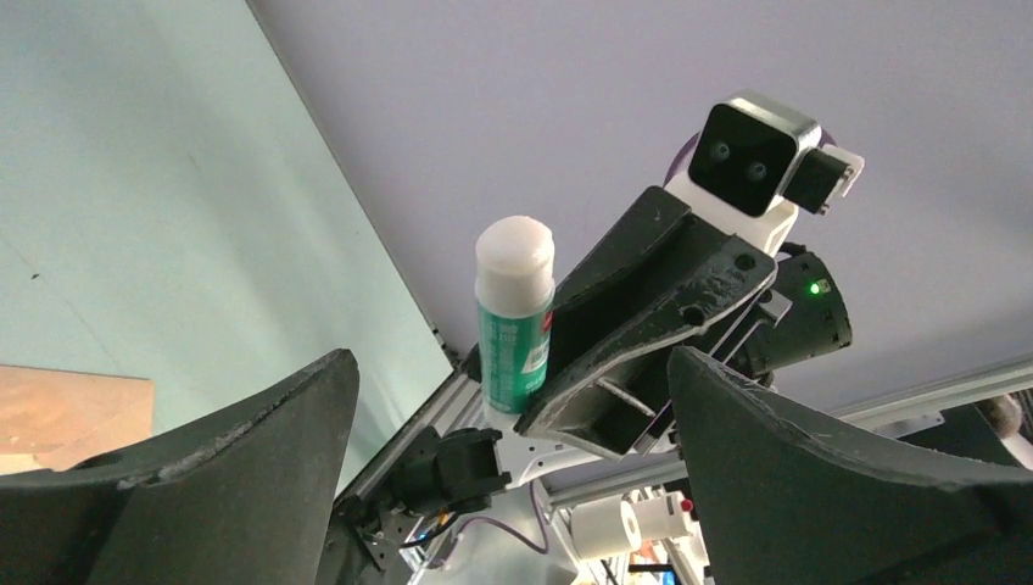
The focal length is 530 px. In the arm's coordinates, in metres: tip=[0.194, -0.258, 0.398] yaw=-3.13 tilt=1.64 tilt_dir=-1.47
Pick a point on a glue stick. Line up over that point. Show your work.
Glue stick: at (514, 287)
Where the gripper would land: (514, 360)
Gap right in the image ≈ -0.030 m
Gap up in the image ≈ -0.009 m, ignoring height (the point only appears above the landing spot because of the viewpoint)
Image right, in the arm's axes = (cos(yaw), sin(yaw)) = (cos(-3.13), sin(-3.13)) = (-1.000, -0.012)
Image up, in the arm's axes = (-sin(yaw), cos(yaw)) = (0.012, -1.000)
Move = gap right · image right + gap up · image up = -0.030 · (-1.000, -0.012) + (-0.009) · (0.012, -1.000) = (0.030, 0.009) m
New position = tip + move = (0.194, -0.258) + (0.030, 0.009) = (0.224, -0.249) m
Length of the move = √(0.030² + 0.009²) = 0.031 m
Already lined up (within 0.02 m)? 0.031 ≥ 0.02, so no
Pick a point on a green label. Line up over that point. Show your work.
Green label: at (514, 338)
Where the gripper would land: (514, 360)
Gap right in the image ≈ -0.015 m
Gap up in the image ≈ -0.008 m, ignoring height (the point only appears above the landing spot because of the viewpoint)
Image right, in the arm's axes = (cos(yaw), sin(yaw)) = (cos(-3.13), sin(-3.13)) = (-1.000, -0.012)
Image up, in the arm's axes = (-sin(yaw), cos(yaw)) = (0.012, -1.000)
Move = gap right · image right + gap up · image up = -0.015 · (-1.000, -0.012) + (-0.008) · (0.012, -1.000) = (0.015, 0.008) m
New position = tip + move = (0.194, -0.258) + (0.015, 0.008) = (0.209, -0.250) m
Length of the move = √(0.015² + 0.008²) = 0.017 m
Already lined up (within 0.02 m)? 0.017 < 0.02, so yes
